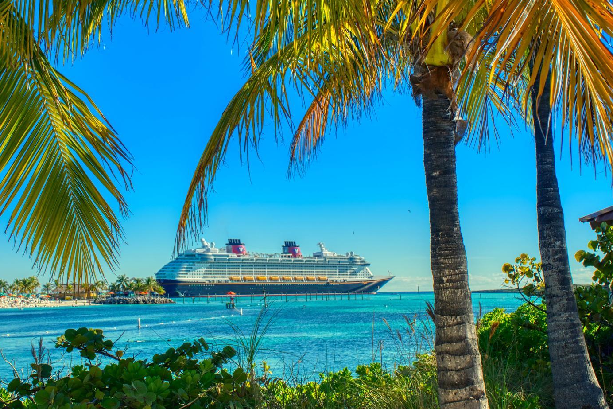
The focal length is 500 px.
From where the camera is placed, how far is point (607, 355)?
4636 millimetres

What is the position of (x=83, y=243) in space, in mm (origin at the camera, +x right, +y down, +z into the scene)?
(-1091, 190, 2339)

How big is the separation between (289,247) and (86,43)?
74.4 meters

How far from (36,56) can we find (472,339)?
241cm

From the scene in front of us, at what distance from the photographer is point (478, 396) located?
88.7 inches

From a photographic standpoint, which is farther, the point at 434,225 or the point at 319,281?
the point at 319,281

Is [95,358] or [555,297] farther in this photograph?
[555,297]

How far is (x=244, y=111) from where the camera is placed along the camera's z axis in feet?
10.5

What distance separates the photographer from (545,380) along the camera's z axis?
14.4 ft

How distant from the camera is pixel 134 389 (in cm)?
243

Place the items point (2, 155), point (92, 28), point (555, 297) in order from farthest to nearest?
point (555, 297)
point (92, 28)
point (2, 155)

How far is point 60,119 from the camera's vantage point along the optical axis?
2.29 m

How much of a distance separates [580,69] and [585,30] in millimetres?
109

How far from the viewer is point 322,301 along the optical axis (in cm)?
7394

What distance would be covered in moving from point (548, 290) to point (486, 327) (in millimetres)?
2503

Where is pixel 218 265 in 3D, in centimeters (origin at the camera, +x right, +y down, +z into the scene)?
(-1282, 877, 7081)

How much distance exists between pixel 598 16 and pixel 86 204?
2096 mm

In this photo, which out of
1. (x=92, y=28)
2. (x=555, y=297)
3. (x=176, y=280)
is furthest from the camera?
(x=176, y=280)

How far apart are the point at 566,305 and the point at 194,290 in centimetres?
7035

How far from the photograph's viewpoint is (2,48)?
218 centimetres

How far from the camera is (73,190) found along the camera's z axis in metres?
2.29

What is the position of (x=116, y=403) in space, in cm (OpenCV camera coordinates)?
(-92, 96, 231)
